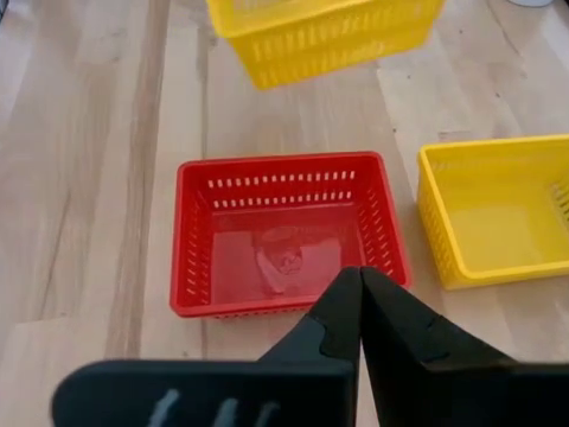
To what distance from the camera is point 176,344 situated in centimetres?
28.5

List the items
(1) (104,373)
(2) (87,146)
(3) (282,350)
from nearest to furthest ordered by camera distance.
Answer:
(1) (104,373)
(3) (282,350)
(2) (87,146)

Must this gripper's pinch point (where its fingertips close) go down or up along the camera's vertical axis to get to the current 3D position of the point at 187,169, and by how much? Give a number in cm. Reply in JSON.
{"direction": "up", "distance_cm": 5.1}

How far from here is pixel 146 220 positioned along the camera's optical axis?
1.107 ft

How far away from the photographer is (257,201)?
12.67 inches

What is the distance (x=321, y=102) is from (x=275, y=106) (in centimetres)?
4.8

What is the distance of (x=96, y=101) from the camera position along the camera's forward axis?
1.336 ft

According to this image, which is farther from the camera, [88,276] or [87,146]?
[87,146]

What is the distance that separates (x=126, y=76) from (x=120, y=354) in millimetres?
285

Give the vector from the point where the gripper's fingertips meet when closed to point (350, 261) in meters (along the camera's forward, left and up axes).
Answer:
(0.201, -0.032, -0.019)

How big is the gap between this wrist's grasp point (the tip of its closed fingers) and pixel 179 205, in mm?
184

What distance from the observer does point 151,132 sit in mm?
385

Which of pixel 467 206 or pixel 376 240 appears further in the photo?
pixel 467 206

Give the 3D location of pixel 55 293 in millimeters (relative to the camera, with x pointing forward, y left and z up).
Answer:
(308, 171, -60)

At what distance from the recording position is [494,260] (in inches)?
11.97

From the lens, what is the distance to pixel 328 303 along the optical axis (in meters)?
0.080

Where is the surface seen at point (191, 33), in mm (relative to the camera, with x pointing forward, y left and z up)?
(458, 105, 206)

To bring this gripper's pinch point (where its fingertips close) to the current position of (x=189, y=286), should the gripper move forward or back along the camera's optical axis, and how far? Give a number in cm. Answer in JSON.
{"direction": "forward", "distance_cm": 15.1}

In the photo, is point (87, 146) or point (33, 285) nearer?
point (33, 285)

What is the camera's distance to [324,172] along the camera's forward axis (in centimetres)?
30.1

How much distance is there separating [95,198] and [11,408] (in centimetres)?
16.2

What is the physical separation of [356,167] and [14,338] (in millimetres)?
275

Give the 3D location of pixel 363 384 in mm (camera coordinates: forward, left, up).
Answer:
(266, -55, -120)

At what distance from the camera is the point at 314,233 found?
322 mm

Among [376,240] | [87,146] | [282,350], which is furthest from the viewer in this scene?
[87,146]

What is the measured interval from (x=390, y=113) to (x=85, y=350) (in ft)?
1.105

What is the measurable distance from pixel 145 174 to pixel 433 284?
0.871 feet
